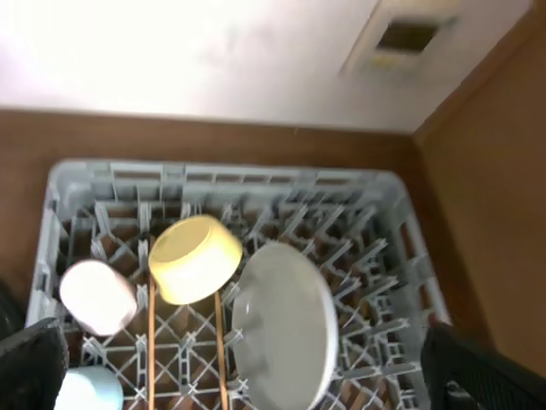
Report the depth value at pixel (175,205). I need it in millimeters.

543

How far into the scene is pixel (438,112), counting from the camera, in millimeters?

745

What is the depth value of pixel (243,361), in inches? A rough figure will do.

18

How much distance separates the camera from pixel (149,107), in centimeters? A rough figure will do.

62

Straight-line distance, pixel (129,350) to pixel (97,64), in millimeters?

407

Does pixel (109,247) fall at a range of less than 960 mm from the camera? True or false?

true

